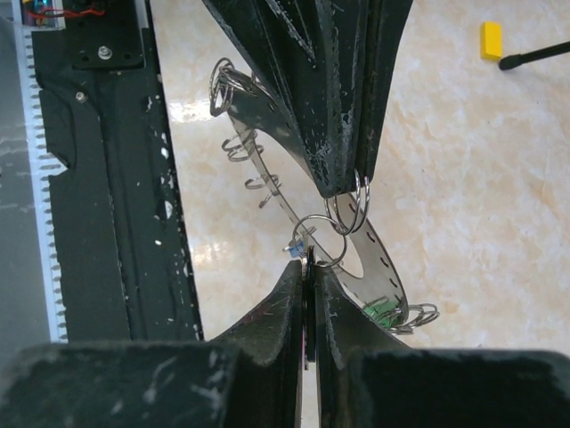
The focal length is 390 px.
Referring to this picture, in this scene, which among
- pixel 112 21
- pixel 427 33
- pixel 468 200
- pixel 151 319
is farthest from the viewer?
pixel 427 33

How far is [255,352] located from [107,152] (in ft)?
1.284

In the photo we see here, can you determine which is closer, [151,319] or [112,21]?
[151,319]

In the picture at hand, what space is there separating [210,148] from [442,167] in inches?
10.98

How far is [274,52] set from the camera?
10.5cm

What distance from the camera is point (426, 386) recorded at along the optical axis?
0.030m

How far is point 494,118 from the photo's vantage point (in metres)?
0.489

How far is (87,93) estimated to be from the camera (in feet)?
1.361

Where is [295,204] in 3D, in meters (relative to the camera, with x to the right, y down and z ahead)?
(0.012, -0.010, 0.431)

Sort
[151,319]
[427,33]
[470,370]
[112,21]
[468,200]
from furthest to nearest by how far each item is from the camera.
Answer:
1. [427,33]
2. [468,200]
3. [112,21]
4. [151,319]
5. [470,370]

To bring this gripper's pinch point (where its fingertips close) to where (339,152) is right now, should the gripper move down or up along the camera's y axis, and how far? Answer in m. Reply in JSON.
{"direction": "up", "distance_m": 0.037}

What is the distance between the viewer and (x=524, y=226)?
0.467 metres

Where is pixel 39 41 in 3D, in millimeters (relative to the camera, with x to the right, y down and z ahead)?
(-250, -177, 417)

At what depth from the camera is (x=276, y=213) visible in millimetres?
426

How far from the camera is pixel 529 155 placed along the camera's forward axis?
487mm

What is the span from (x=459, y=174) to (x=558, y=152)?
0.165m

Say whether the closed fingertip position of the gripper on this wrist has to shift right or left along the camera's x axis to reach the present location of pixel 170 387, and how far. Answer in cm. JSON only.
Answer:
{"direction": "left", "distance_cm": 2.0}

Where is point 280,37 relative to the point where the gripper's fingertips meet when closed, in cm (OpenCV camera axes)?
(-1.2, -6.9, -4.5)

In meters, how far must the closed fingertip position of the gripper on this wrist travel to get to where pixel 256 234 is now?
0.274

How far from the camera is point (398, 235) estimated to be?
44.1 centimetres

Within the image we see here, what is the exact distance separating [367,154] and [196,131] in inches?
14.09

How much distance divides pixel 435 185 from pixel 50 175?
418mm

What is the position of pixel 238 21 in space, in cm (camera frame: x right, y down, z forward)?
(-1.3, -5.5, 11.3)

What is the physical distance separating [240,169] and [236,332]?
0.357 meters

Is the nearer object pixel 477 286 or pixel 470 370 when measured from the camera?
pixel 470 370

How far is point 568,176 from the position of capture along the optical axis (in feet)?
1.607

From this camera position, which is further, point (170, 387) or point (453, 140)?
point (453, 140)
